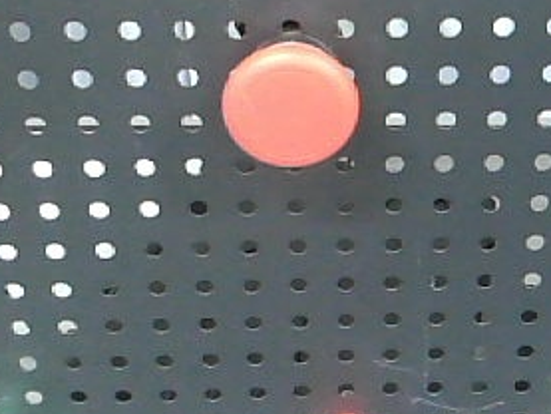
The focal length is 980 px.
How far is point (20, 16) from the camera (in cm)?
28.5
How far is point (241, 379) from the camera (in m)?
0.349
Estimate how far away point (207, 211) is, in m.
0.317
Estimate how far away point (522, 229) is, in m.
0.322
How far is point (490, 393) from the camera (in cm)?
35.5
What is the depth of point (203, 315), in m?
0.335
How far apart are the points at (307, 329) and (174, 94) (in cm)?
9.9
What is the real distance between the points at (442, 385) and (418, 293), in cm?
4.3
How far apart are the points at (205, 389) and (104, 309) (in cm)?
4.8
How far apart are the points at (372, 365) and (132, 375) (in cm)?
8.5
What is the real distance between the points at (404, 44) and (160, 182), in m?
0.090
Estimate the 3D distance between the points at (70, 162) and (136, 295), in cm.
5.4
